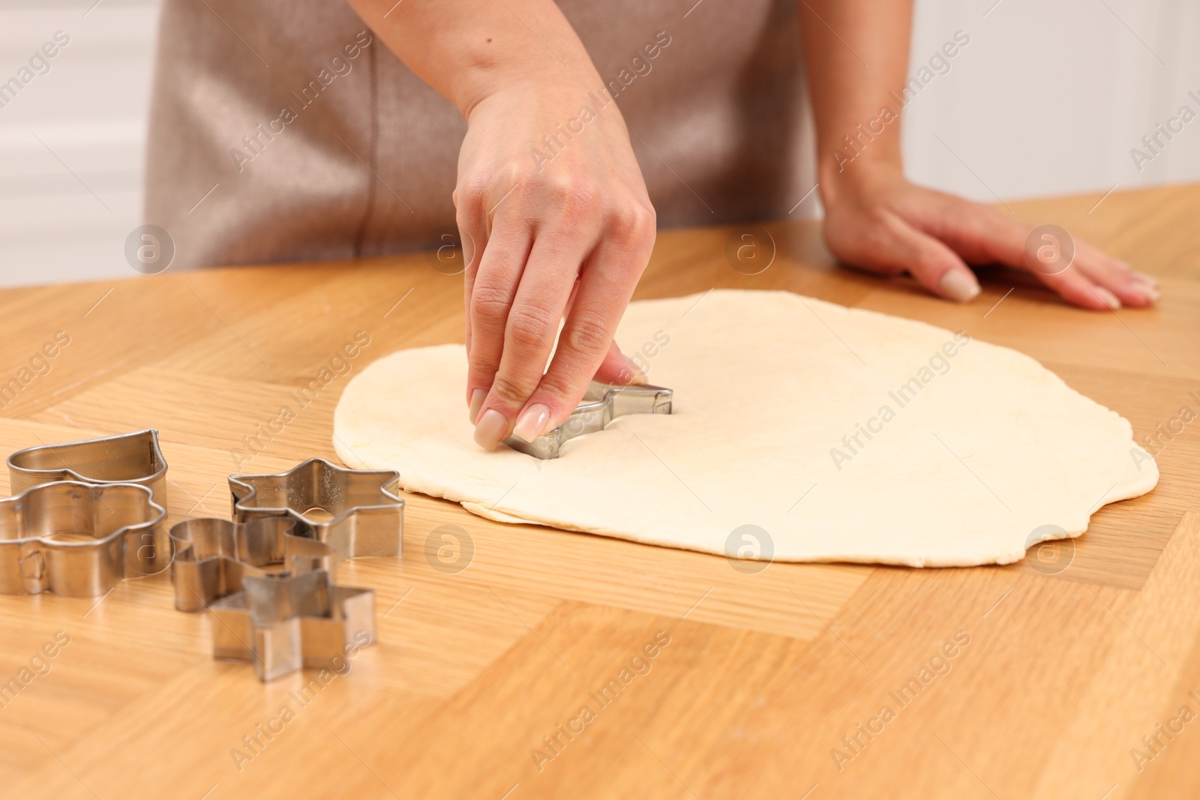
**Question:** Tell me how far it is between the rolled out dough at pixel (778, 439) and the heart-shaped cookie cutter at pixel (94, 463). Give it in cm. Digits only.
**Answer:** 26.8

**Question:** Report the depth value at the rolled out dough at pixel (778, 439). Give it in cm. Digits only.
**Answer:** 71.3

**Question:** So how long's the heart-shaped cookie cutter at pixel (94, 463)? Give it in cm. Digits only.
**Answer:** 5.9

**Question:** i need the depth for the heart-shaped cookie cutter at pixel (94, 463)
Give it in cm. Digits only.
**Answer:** 65.7

